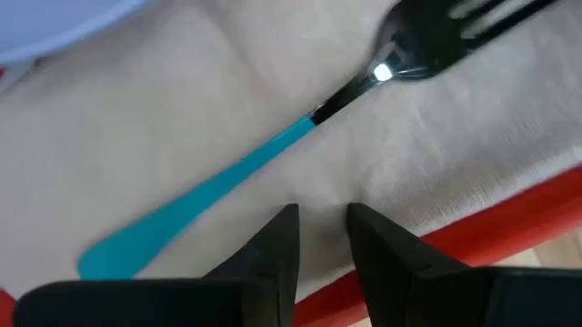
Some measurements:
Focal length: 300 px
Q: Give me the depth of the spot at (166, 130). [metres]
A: 0.09 metres.
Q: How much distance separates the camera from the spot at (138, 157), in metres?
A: About 0.09 metres from the camera.
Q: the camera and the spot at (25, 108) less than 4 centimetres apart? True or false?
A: False
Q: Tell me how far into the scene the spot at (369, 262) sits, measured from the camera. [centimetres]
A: Close to 8 centimetres.
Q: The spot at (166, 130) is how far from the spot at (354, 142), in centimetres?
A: It comes to 6 centimetres.
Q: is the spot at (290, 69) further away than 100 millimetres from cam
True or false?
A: False
